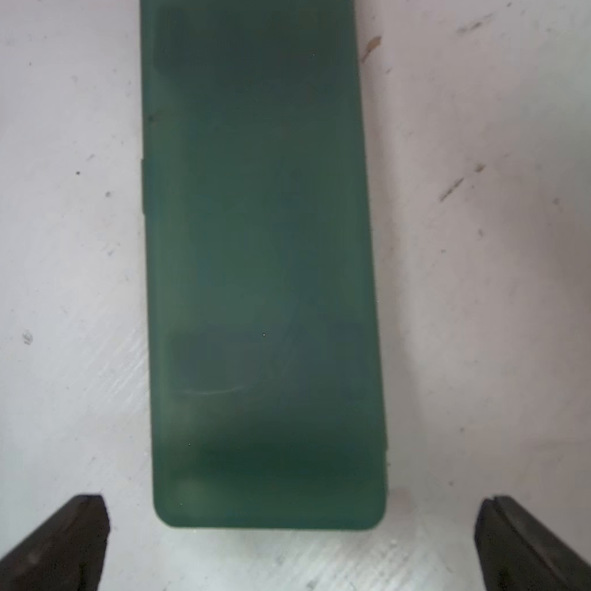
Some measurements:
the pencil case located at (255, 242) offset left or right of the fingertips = Left 1.6 centimetres
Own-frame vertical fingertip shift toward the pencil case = Up
